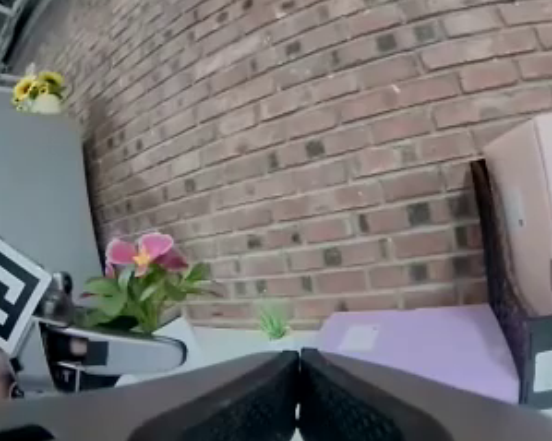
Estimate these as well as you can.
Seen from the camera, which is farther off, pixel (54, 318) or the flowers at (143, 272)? The flowers at (143, 272)
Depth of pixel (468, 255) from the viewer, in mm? 462 mm
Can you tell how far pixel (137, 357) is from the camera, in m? 0.201 m
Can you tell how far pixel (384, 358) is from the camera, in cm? 37.3 cm
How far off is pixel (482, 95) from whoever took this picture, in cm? 41.1 cm
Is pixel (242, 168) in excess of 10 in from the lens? Yes
